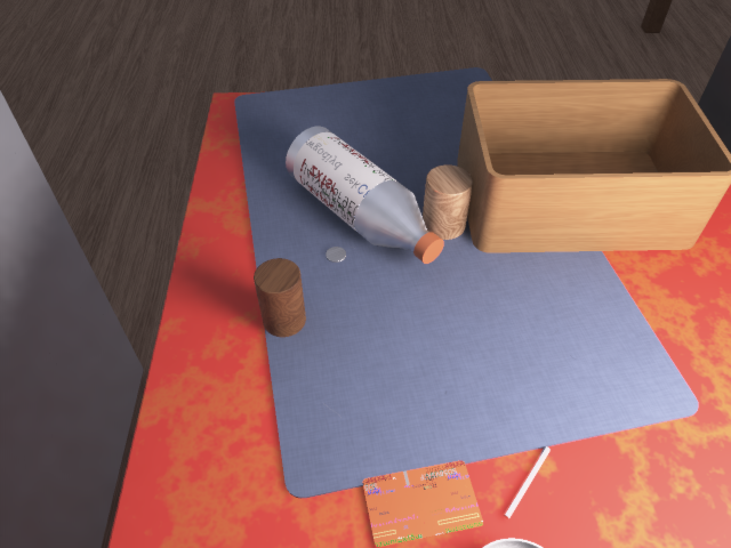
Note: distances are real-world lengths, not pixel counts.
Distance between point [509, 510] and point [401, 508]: 8.5 centimeters
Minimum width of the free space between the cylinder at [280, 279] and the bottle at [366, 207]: 9.7 centimeters
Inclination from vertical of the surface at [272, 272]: 90 degrees
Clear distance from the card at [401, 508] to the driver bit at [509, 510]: 1.7 centimeters
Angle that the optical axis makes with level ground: 49 degrees
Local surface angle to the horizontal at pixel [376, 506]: 0 degrees
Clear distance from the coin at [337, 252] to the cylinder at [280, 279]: 6.7 centimeters
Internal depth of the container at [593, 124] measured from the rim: 9.8 centimeters
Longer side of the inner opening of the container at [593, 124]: 23.5 centimeters
